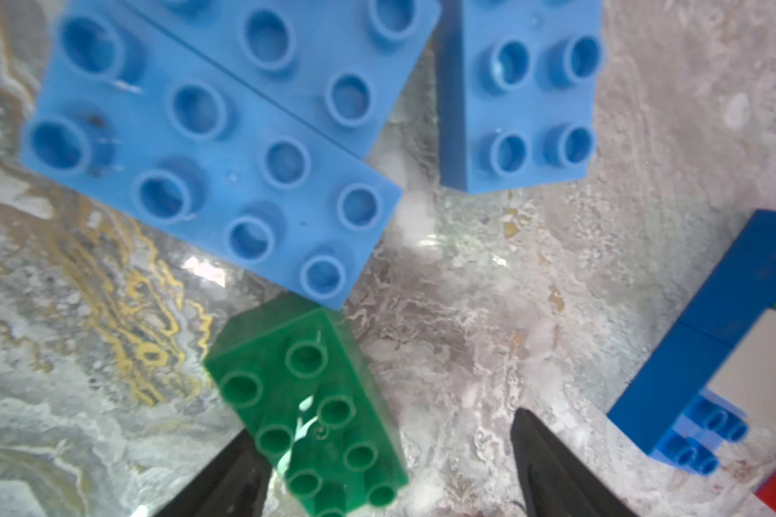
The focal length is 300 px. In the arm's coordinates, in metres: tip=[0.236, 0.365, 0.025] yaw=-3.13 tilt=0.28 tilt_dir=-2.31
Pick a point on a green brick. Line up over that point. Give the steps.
Green brick: pixel (351, 441)
Going straight down, the gripper lands at: (393, 428)
Gap right in the image ≈ -0.014 m
Gap up in the image ≈ 0.011 m (measured in the arm's xy plane; from this camera angle, the point appears below the landing spot)
Image right, in the arm's axes = (cos(yaw), sin(yaw)) = (cos(-3.13), sin(-3.13)) = (-1.000, -0.012)
Image up, in the arm's axes = (-sin(yaw), cos(yaw)) = (0.012, -1.000)
Move = gap right × image right + gap up × image up = -0.014 × (-1.000, -0.012) + 0.011 × (0.012, -1.000) = (0.014, -0.011) m
New position = tip + move = (0.236, 0.365) + (0.014, -0.011) = (0.250, 0.354) m
Length of the move = √(0.014² + (-0.011)²) = 0.018 m
Lined up to begin with (within 0.02 m)? 0.018 < 0.02, so yes
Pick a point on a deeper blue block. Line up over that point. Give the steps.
Deeper blue block: pixel (145, 131)
Going straight down, the gripper lands at: (393, 428)
Gap right in the image ≈ -0.048 m
Gap up in the image ≈ 0.081 m
Image right, in the arm's axes = (cos(yaw), sin(yaw)) = (cos(-3.13), sin(-3.13)) = (-1.000, -0.012)
Image up, in the arm's axes = (-sin(yaw), cos(yaw)) = (0.012, -1.000)
Move = gap right × image right + gap up × image up = -0.048 × (-1.000, -0.012) + 0.081 × (0.012, -1.000) = (0.049, -0.080) m
New position = tip + move = (0.236, 0.365) + (0.049, -0.080) = (0.285, 0.285) m
Length of the move = √(0.049² + (-0.080)²) = 0.094 m
Lined up to begin with (within 0.02 m)? 0.094 ≥ 0.02, so no
